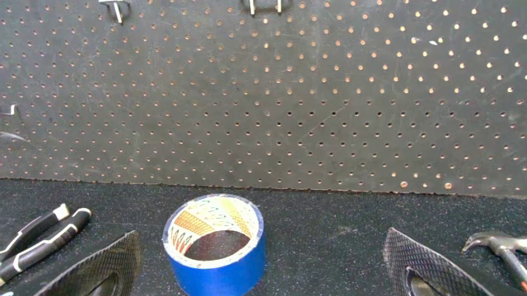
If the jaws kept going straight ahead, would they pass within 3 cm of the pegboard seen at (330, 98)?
nope
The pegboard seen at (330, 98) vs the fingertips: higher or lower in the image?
higher
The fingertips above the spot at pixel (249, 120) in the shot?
nope
